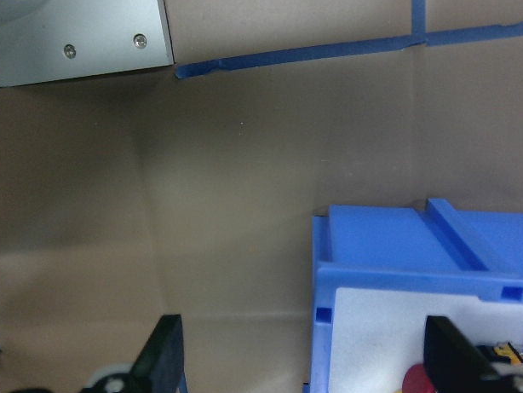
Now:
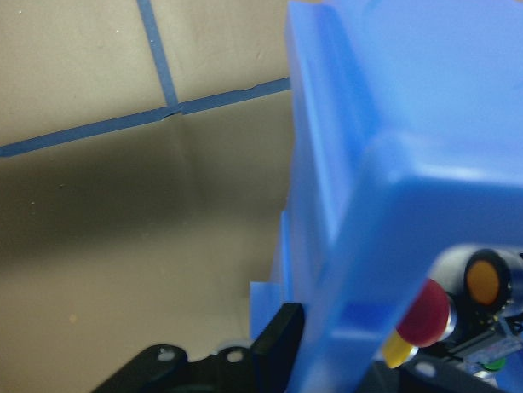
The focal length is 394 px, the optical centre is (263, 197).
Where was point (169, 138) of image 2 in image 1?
[403, 71]
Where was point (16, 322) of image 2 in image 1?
[197, 242]
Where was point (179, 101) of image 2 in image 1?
[426, 29]
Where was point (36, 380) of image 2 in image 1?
[202, 302]
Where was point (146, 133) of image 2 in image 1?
[379, 62]
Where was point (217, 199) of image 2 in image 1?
[438, 146]
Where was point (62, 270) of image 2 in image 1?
[254, 197]
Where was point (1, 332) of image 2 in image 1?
[180, 249]
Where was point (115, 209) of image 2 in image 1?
[324, 141]
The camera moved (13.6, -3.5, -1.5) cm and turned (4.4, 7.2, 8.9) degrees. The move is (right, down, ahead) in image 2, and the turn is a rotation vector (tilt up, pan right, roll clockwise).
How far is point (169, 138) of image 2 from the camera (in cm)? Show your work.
Match in image 1: (403, 71)
Lens distortion: small
Corrected for the turn = (403, 71) rotated by (-4.4, -7.2, -8.9) degrees = (330, 92)
Shift in x = 330 - 169 = 161 px
Pixels from centre = 330 - 263 = 67 px
Depth = (focal length * move right - pixels from centre * move ahead) / shift = (394 * 13.6 - 67 * (-1.5)) / 161 = (5358.4 - (-100.5)) / 161 = 5458.9 / 161 = 33.9 cm
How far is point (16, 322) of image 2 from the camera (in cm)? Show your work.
Match in image 1: (197, 242)
Lens distortion: small
Corrected for the turn = (197, 242) rotated by (-4.4, -7.2, -8.9) degrees = (154, 289)
Shift in x = 154 - 16 = 138 px
Pixels from centre = 154 - 263 = -109 px
Depth = (focal length * move right - pixels from centre * move ahead) / shift = (394 * 13.6 - (-109) * (-1.5)) / 138 = (5358.4 - 163.5) / 138 = 5194.9 / 138 = 37.6 cm
